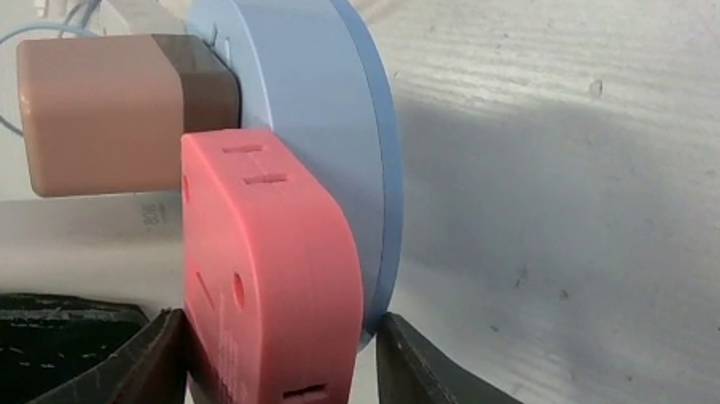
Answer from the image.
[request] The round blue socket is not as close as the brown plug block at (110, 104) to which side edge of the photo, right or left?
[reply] Left.
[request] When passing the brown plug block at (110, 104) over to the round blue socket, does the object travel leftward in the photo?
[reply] No.
